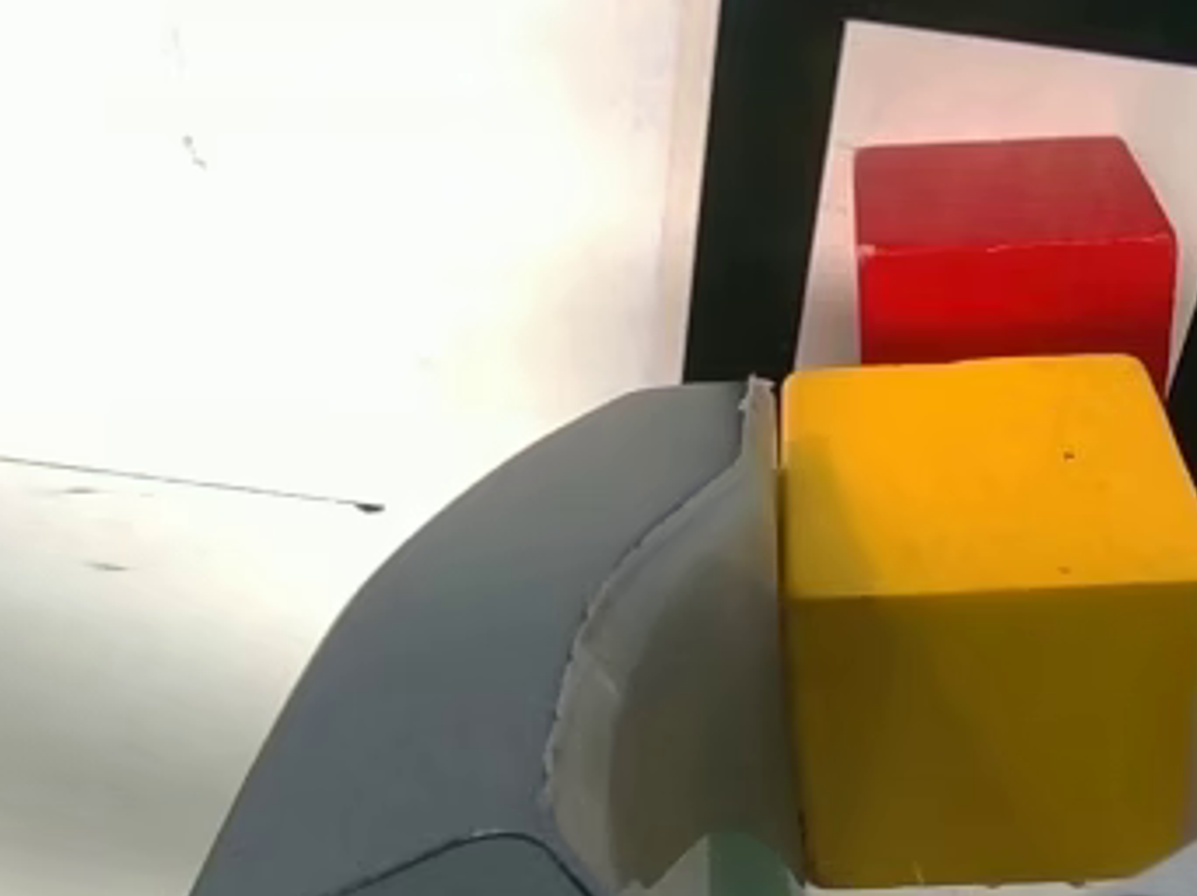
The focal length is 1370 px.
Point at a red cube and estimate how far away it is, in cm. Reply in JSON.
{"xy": [999, 246], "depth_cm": 17.0}
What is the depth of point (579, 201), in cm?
20.9
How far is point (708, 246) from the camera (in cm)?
21.3
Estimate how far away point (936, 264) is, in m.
0.17
